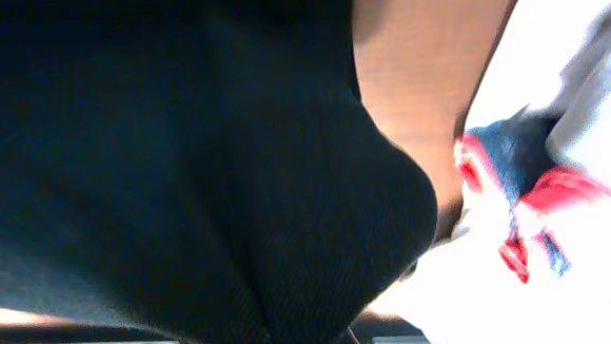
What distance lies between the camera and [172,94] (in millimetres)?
163

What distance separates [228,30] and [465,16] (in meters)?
0.13

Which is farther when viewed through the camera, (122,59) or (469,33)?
(469,33)

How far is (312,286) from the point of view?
0.264ft

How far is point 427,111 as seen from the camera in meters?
0.22

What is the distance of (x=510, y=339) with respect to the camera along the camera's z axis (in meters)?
0.26

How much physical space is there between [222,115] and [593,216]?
7.31 inches

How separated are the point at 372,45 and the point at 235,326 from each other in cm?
16.7

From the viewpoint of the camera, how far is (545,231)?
0.20m

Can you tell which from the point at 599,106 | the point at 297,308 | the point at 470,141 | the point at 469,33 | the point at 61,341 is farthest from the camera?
the point at 61,341

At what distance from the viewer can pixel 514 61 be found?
0.19 m

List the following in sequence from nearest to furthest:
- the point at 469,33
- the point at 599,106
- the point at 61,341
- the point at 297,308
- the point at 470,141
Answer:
the point at 297,308 → the point at 599,106 → the point at 469,33 → the point at 470,141 → the point at 61,341

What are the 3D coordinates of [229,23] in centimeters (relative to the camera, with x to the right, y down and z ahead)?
(-3.8, -7.3, 16.7)

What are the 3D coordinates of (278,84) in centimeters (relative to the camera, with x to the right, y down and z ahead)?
(-1.2, -3.9, 15.5)

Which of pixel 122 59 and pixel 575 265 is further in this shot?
pixel 575 265

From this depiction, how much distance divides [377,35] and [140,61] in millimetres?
126

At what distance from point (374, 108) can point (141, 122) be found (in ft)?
0.44

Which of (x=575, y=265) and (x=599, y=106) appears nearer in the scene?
(x=599, y=106)

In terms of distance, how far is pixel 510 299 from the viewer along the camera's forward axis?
9.68 inches

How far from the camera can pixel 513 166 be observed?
0.20m

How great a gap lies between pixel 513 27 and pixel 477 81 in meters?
0.04

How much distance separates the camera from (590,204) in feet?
0.56

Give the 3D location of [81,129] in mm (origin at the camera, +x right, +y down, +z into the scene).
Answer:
(-104, -20, 153)
